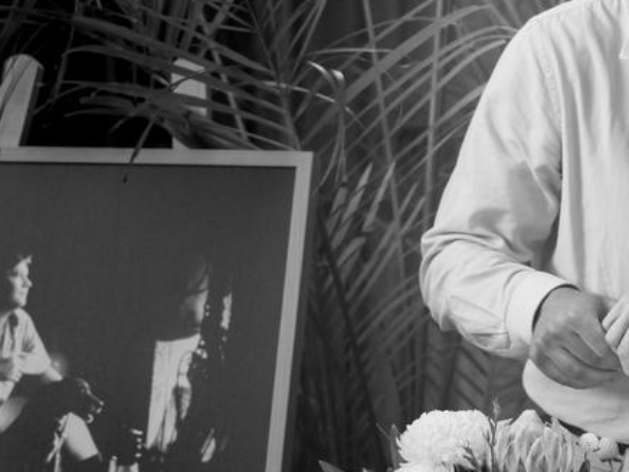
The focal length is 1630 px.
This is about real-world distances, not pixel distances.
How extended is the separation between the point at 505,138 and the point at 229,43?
1.53m

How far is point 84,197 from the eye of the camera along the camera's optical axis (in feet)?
8.85

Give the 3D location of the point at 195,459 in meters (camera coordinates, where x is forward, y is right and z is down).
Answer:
(2.54, -0.18, 0.34)

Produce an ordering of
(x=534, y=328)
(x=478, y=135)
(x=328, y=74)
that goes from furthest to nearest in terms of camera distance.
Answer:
(x=328, y=74), (x=478, y=135), (x=534, y=328)

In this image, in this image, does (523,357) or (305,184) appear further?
(305,184)

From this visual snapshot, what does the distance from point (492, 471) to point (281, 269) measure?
1.09 metres

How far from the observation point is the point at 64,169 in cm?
272

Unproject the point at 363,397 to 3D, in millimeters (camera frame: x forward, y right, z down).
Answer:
(2939, 88, 291)

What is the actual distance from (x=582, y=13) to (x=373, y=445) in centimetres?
98

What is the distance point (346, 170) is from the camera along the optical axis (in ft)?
10.0

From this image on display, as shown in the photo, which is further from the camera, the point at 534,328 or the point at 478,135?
the point at 478,135

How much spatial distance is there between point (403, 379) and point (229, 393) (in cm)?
54

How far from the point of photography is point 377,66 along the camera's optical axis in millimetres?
2663

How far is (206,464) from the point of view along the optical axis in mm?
2531

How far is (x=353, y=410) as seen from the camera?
2.96 meters

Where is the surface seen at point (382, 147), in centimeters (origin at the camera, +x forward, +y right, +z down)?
(319, 13, -17)

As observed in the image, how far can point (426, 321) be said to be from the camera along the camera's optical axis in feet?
9.84

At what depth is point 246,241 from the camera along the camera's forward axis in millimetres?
2594

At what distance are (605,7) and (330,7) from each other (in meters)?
1.60

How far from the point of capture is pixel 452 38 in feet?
10.9

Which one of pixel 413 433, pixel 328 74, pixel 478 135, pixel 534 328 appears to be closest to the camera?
pixel 413 433

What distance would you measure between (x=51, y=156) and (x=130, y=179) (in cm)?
14
